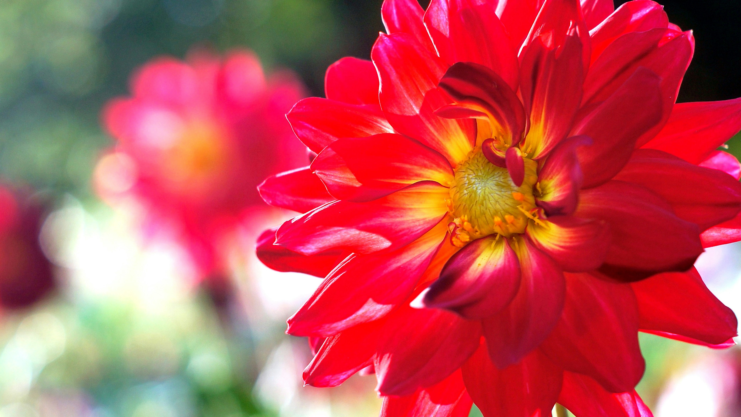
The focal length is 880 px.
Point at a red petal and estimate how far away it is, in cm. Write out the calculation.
Position in the image: (367, 222)
Edge pixels: (276, 242), (446, 206)
Span in the image = sqrt((446 - 276)^2 + (242 - 206)^2) = 174 px
Physical span ≈ 3.7 cm
Distance from the camera = focal length * physical span / span in the image = 880 * 3.7 / 174 = 18.7 cm
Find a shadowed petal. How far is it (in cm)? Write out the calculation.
Position in the image: (366, 287)
Edge pixels: (289, 333), (446, 231)
Span in the image = sqrt((446 - 289)^2 + (333 - 231)^2) = 187 px
Physical span ≈ 3.9 cm
Distance from the camera = focal length * physical span / span in the image = 880 * 3.9 / 187 = 18.4 cm
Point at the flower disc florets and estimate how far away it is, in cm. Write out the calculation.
Position in the image: (489, 199)
Edge pixels: (453, 217), (536, 176)
Span in the image = sqrt((536 - 453)^2 + (217 - 176)^2) = 93 px
Physical span ≈ 2.1 cm
Distance from the camera = focal length * physical span / span in the image = 880 * 2.1 / 93 = 19.9 cm
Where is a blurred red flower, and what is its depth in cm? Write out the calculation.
Position in the image: (200, 146)
Edge pixels: (149, 233), (253, 55)
Span in the image = sqrt((253 - 149)^2 + (233 - 55)^2) = 206 px
Physical span ≈ 9.3 cm
Distance from the camera = focal length * physical span / span in the image = 880 * 9.3 / 206 = 39.7 cm
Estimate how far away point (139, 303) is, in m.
0.454
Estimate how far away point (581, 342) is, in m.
0.168
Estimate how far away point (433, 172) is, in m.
0.197
